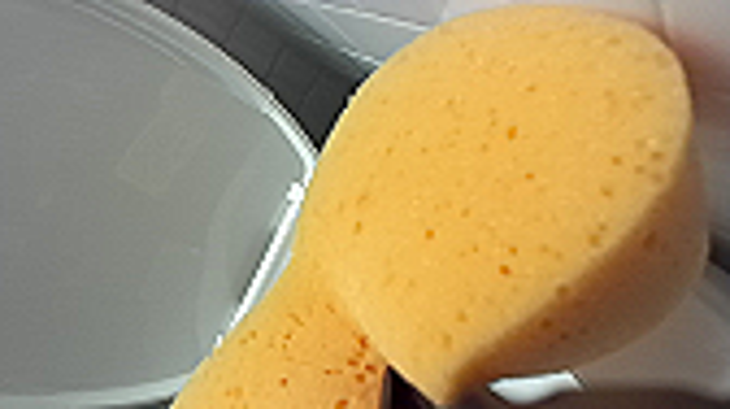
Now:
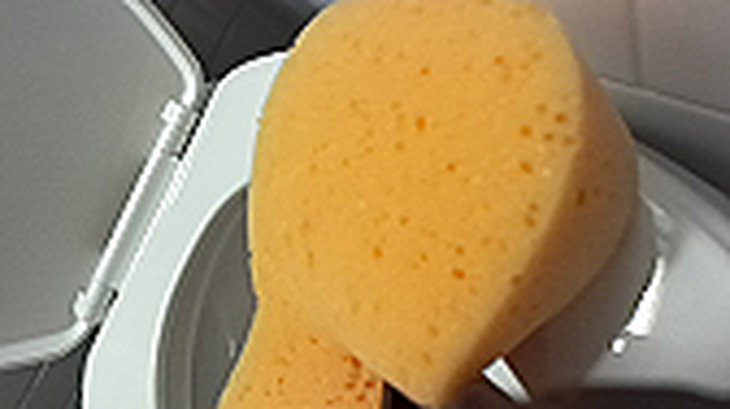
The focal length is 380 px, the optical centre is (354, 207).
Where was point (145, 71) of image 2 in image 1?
[279, 163]
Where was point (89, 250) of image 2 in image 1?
[230, 302]
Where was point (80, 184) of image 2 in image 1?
[228, 252]
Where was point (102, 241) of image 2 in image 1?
[239, 295]
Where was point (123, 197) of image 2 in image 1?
[257, 260]
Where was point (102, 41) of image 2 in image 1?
[252, 145]
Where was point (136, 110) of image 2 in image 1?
[271, 193]
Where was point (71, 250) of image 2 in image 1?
[218, 302]
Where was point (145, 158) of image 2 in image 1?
[274, 229]
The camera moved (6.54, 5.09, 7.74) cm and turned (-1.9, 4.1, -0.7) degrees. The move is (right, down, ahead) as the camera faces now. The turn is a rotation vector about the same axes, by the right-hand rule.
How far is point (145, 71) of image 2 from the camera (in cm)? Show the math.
Same point in image 1: (279, 163)
Lens distortion: small
With the camera's turn undone = (279, 163) rotated by (1.9, -4.1, 0.7) degrees = (251, 148)
Disparity in x = 251 - 145 = 106 px
Pixels from centre = 251 - 354 = -103 px
Depth = (focal length · move right - pixels from centre · move ahead) / disparity = (380 · 6.54 - (-103) · 7.74) / 106 = (2485.2 - (-797.22)) / 106 = 3282.42 / 106 = 31.0 cm
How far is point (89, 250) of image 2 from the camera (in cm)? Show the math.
Same point in image 1: (230, 302)
Lens distortion: small
With the camera's turn undone = (230, 302) rotated by (1.9, -4.1, 0.7) degrees = (199, 289)
Disparity in x = 199 - 89 = 110 px
Pixels from centre = 199 - 354 = -155 px
Depth = (focal length · move right - pixels from centre · move ahead) / disparity = (380 · 6.54 - (-155) · 7.74) / 110 = (2485.2 - (-1199.7)) / 110 = 3684.9 / 110 = 33.5 cm
